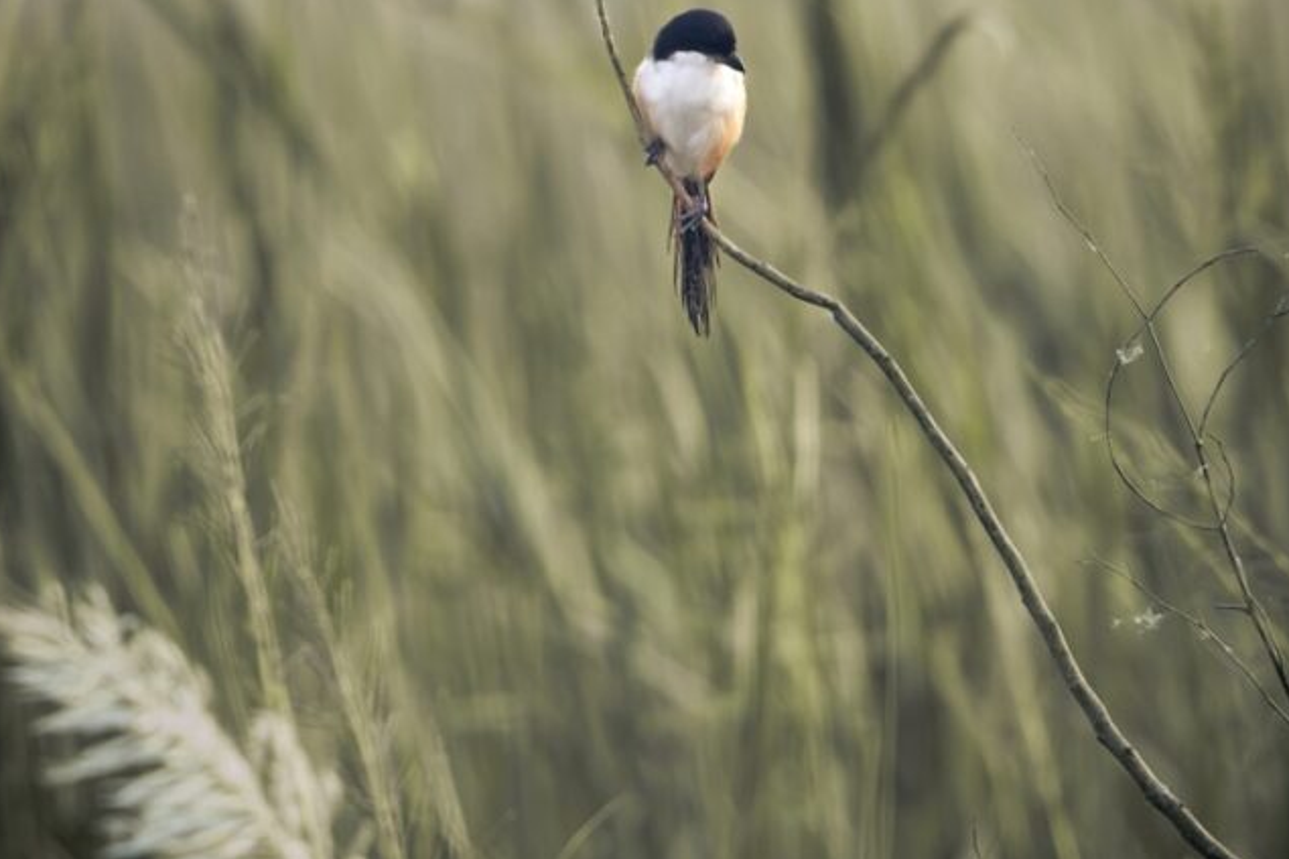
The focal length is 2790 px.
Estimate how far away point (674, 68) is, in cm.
185.6
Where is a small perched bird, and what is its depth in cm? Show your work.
Location: (693, 135)
Edges: (697, 7), (697, 329)
Size in the image = 329 - 7 = 322 px
Physical size ≈ 21.5 cm
Depth = focal length · physical size / size in the image = 2790 · 21.5 / 322 = 186.3 cm
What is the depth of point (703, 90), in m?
1.842
